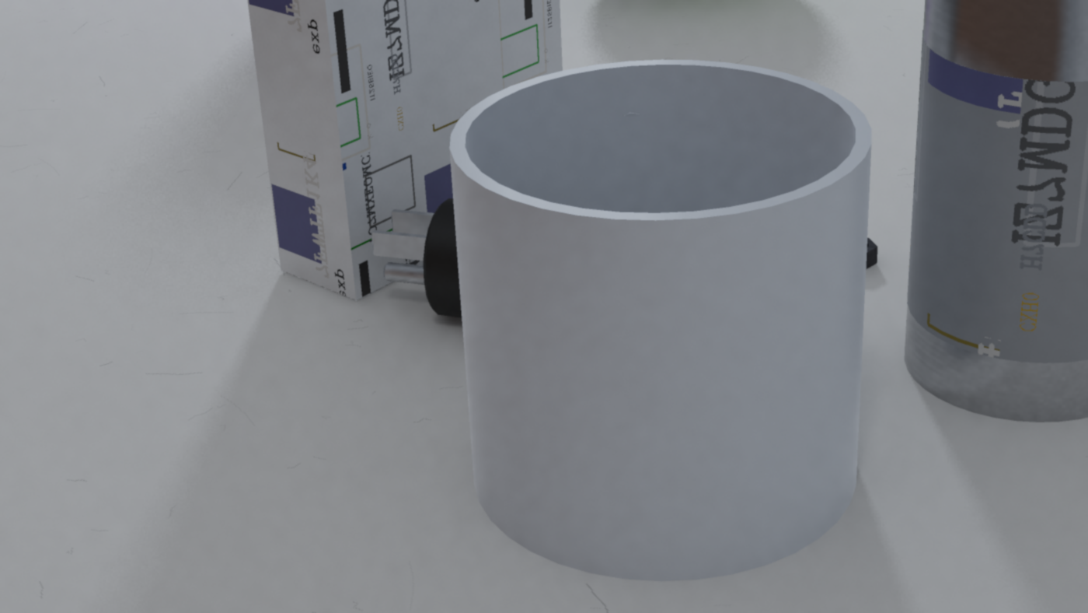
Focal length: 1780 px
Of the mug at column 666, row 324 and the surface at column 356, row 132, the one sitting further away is the surface at column 356, row 132.
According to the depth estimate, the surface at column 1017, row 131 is 36.2 cm from the camera.
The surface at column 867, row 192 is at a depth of 33.9 cm.
